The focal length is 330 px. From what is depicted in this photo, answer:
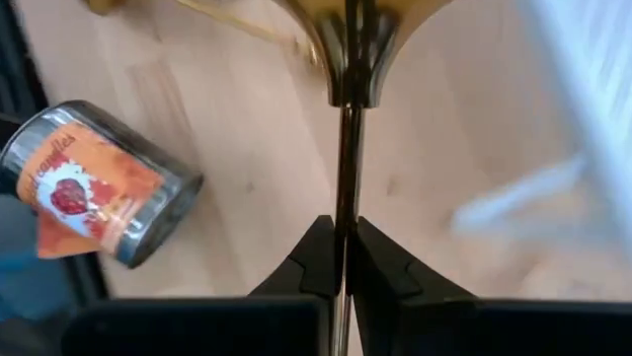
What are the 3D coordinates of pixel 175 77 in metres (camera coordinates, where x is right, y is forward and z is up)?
(-0.116, 0.269, 0.083)

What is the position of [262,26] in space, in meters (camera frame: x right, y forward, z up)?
(-0.046, 0.283, 0.131)

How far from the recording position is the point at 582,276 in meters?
0.32

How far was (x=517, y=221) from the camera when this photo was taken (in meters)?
0.31

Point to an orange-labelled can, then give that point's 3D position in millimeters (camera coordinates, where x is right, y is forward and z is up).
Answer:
[101,182], at (-122, 185, -2)

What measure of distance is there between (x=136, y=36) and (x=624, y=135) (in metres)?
0.47

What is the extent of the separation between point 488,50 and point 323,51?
306 mm

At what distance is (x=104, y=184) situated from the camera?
0.18 meters

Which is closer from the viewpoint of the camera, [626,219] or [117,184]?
[117,184]

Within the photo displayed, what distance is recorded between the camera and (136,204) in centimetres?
18.8

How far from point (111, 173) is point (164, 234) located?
55mm

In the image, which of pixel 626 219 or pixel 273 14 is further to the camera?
pixel 626 219

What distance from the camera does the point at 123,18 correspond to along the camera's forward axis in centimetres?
26.5

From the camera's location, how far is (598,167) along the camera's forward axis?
0.33m

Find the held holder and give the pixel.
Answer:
(344, 146)

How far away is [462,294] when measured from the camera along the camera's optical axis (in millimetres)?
60

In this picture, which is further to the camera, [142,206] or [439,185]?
[439,185]

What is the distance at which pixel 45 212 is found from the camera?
0.19 meters

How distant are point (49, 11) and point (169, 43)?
3.75 inches
